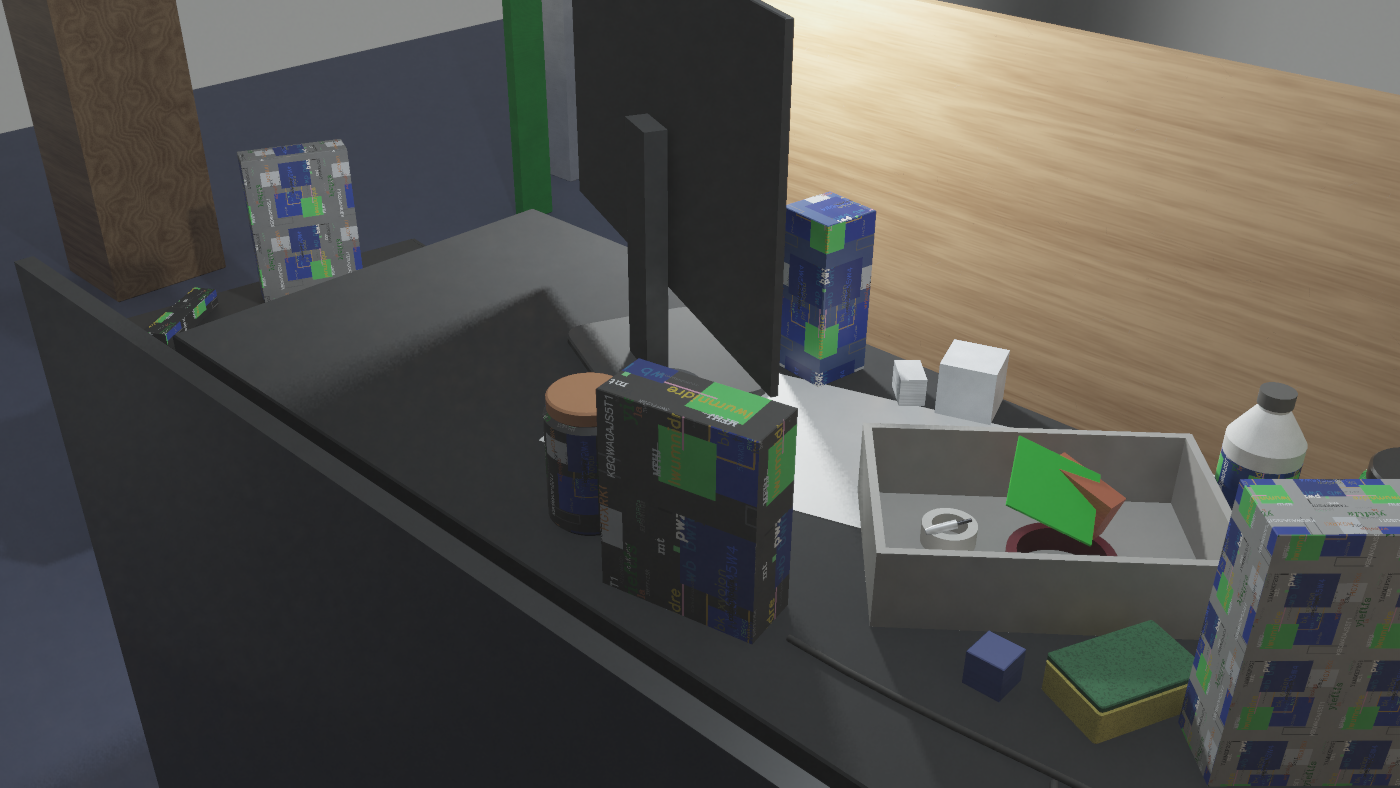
> 7.6 centimetres: is the block located at (993, 666) wider than that?
No
> Is the plug located at (945, 526) or the block located at (993, 666) the nearer one? Tell me briefly.
The block is nearer the lens.
> How far is the sponge located at (1119, 680) from me, looking through this camera, in centimetres? Tell me briefly.
About 97.2 centimetres from the camera.
